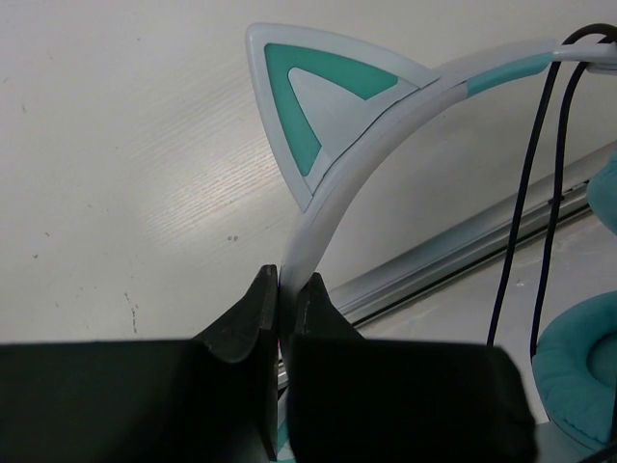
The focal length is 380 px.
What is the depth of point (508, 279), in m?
0.317
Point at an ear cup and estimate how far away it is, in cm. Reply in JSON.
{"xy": [603, 185], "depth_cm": 13.9}
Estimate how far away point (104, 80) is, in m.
0.311
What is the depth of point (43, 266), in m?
0.348
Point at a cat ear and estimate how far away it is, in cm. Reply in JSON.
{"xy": [322, 84], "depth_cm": 10.1}
